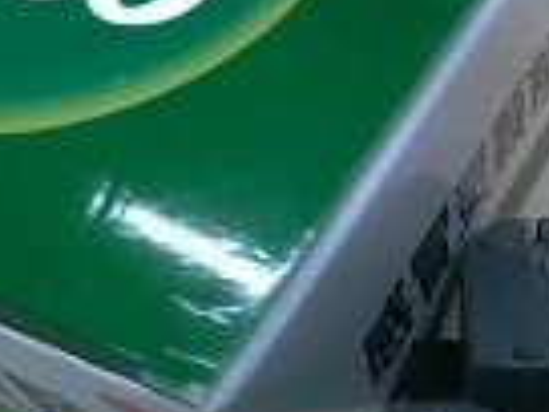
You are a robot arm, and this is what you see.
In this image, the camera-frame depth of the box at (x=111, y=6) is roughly 9.3 cm.
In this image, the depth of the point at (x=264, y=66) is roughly 7.6 cm.
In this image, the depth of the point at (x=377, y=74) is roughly 7.2 cm.
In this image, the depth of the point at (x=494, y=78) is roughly 7.5 cm.
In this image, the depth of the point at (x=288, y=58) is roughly 8.0 cm.
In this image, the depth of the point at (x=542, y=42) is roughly 8.2 cm.
